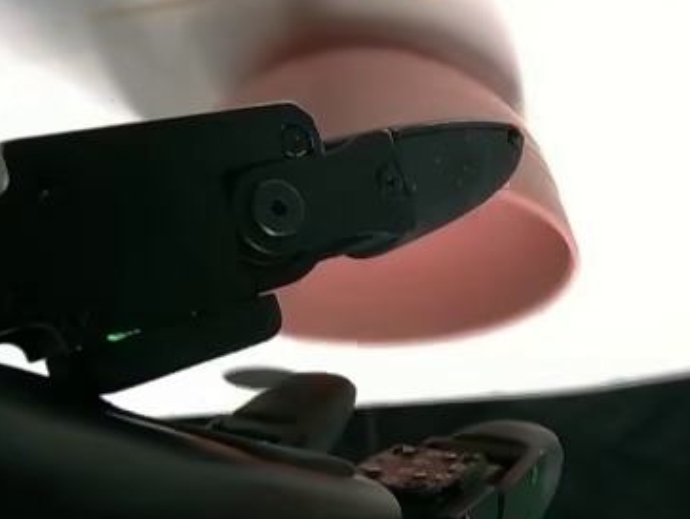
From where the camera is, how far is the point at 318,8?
204 mm

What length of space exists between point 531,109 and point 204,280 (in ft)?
0.573

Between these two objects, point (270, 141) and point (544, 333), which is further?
point (544, 333)

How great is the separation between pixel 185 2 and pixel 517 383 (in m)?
0.389

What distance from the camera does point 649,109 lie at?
235 mm

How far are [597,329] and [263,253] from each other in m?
0.363

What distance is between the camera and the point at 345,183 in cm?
10.2

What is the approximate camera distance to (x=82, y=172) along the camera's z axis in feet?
0.265

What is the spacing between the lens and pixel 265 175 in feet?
0.308

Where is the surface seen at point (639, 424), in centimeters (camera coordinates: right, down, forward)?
(38.3, 21.5, 93.0)

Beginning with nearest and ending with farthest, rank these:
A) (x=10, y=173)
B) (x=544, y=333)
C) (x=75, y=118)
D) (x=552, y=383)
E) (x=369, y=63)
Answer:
(x=10, y=173) → (x=369, y=63) → (x=75, y=118) → (x=544, y=333) → (x=552, y=383)

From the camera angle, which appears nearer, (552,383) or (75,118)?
(75,118)

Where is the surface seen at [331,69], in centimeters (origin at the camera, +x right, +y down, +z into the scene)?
(-0.3, -5.0, 20.3)

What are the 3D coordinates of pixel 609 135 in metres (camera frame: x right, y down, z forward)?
(0.089, -0.042, 0.250)

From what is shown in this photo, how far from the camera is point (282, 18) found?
208 millimetres

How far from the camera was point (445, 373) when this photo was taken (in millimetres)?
496

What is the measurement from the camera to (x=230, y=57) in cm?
22.3

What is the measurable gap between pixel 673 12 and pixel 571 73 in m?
0.033

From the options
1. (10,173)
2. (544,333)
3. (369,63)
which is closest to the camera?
(10,173)

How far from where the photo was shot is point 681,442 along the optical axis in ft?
3.004

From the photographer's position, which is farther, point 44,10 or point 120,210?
point 44,10

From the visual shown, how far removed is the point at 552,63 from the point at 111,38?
124 mm

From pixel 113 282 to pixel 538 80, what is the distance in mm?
175
